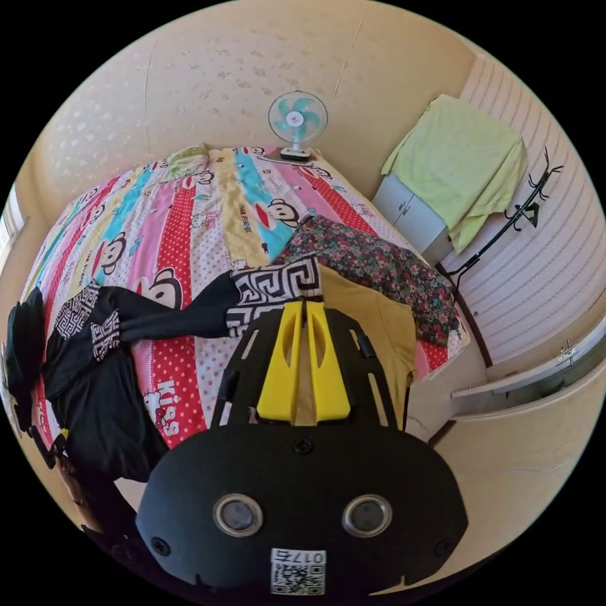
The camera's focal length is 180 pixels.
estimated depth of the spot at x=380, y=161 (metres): 1.513
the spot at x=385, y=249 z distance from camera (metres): 0.614
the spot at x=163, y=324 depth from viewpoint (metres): 0.356
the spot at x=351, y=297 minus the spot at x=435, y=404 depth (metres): -0.854
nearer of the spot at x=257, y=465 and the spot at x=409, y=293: spot at x=257, y=465
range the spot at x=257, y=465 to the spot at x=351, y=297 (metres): 0.414
